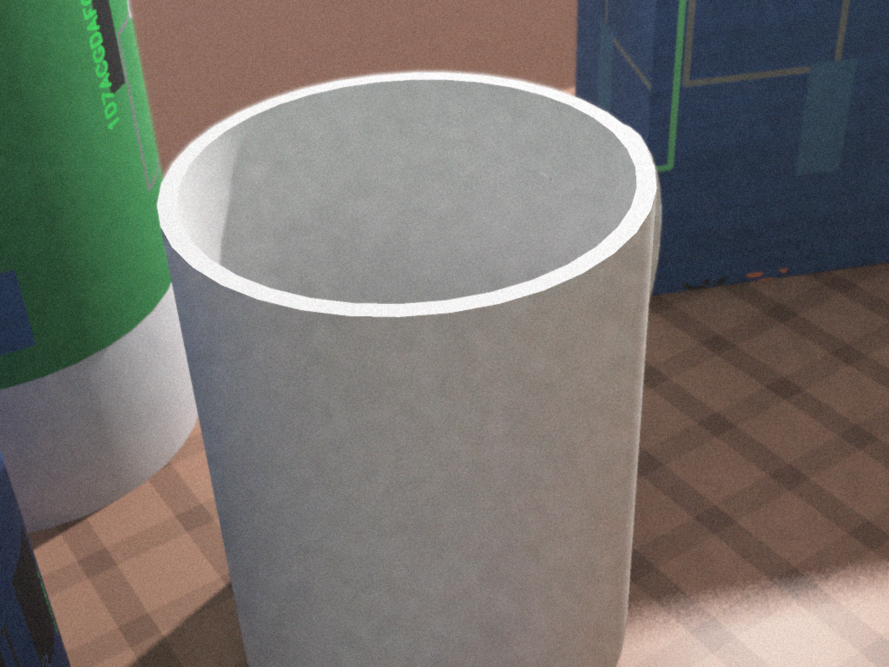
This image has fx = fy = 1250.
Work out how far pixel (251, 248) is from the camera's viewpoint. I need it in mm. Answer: ~229mm.
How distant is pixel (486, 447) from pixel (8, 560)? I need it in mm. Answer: ~75mm.
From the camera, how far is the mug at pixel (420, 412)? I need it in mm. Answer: ~176mm.
